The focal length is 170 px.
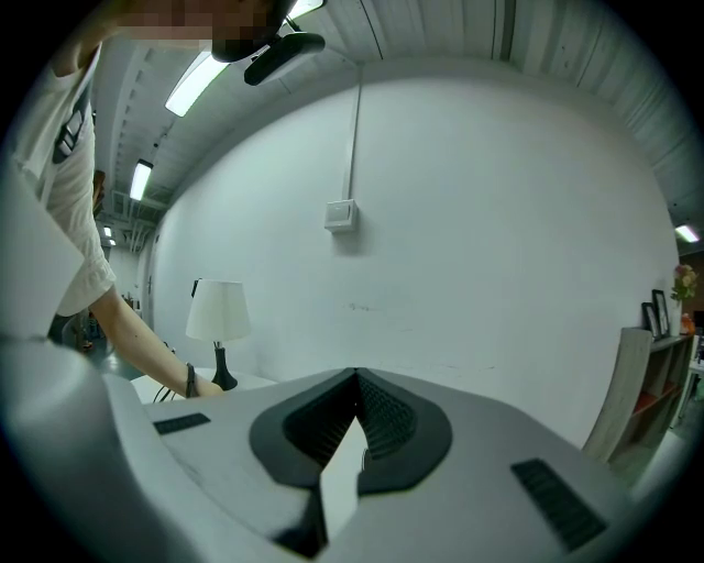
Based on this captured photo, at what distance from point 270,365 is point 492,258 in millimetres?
797

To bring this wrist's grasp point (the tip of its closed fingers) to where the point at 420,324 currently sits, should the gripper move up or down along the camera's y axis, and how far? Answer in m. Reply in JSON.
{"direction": "down", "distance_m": 0.049}

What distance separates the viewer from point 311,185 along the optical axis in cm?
55.0

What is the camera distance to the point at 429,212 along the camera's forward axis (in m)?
0.407

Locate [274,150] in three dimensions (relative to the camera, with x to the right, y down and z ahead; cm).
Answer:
(-41.5, -69.4, 66.8)

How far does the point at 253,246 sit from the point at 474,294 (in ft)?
2.618

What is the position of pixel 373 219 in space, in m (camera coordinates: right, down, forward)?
(0.053, -0.188, 0.459)

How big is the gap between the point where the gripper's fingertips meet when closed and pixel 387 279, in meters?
0.348

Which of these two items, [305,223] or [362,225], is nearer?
[362,225]

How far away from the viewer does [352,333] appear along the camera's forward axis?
0.457 meters

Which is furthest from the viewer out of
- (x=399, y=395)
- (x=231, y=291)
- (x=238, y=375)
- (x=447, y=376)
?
(x=238, y=375)

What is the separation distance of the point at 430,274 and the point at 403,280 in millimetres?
72

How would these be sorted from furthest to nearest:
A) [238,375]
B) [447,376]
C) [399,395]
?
[238,375]
[447,376]
[399,395]

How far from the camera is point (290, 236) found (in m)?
0.560

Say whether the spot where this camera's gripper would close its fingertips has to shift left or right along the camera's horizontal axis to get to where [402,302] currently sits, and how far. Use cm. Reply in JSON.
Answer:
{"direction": "right", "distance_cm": 12.8}

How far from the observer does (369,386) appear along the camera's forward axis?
0.089 meters

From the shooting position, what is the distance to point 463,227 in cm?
37.6

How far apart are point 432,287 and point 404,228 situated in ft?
0.576

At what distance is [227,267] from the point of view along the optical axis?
699 mm

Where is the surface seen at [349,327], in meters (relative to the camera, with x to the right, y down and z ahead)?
(-0.016, 0.121, 0.462)

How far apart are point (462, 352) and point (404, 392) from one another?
0.393 meters

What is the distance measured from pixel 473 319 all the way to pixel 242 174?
125.7 cm

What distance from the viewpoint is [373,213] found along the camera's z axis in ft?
1.509

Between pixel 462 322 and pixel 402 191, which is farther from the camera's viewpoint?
pixel 402 191

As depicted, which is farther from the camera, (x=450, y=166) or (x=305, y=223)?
(x=305, y=223)

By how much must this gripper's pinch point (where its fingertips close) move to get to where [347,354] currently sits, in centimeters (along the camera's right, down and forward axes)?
(-1.6, 15.0, 35.1)

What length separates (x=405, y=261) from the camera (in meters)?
0.422
